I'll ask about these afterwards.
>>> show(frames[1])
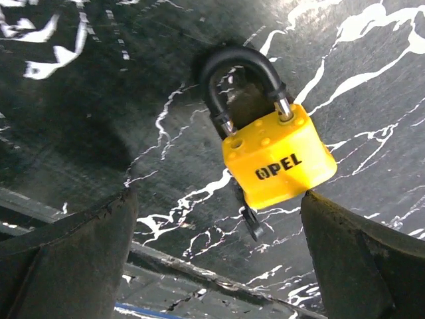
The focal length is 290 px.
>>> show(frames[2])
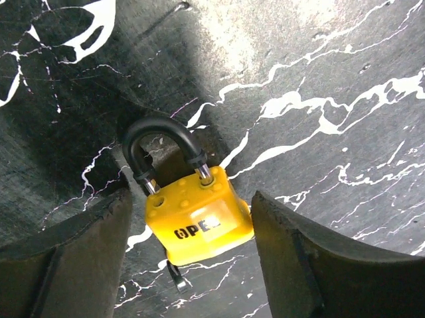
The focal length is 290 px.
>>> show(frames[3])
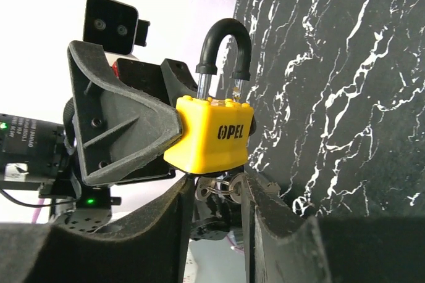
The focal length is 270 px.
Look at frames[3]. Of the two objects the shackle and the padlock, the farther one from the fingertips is the shackle.
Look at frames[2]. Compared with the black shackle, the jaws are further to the right in the image.
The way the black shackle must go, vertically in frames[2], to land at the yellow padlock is down.
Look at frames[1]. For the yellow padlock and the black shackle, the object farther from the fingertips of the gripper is the black shackle.
